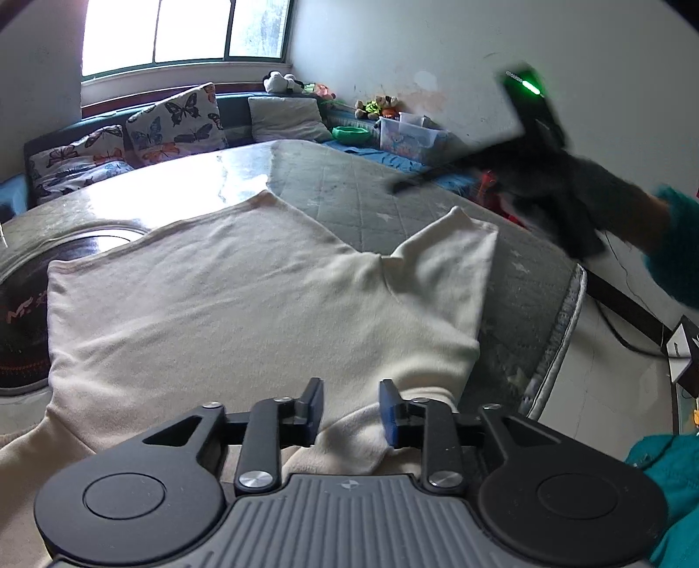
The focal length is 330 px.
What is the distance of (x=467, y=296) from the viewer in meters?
0.286

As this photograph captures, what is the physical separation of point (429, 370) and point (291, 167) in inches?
18.40

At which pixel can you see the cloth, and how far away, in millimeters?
[350,441], 152 millimeters

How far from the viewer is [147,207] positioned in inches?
14.05

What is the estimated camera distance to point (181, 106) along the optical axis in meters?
1.479

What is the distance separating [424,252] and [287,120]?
2.197 metres

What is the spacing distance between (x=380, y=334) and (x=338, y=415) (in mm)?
73

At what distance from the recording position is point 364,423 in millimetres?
162

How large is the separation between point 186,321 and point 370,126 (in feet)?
7.748

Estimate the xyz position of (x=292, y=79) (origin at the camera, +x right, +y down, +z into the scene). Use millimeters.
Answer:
(-469, -1790, 2073)

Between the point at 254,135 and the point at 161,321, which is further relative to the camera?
the point at 254,135

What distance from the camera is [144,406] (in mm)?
151

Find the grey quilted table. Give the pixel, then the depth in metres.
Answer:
(350, 192), 0.457 metres

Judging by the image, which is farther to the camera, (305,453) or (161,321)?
(161,321)

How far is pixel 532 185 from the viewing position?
0.722ft

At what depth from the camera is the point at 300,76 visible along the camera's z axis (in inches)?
101.01

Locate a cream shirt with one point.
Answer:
(245,306)

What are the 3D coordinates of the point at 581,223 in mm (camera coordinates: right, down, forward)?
(193, -70, 218)

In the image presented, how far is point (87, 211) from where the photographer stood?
0.338m

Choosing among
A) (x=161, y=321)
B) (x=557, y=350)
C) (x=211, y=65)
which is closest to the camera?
(x=161, y=321)
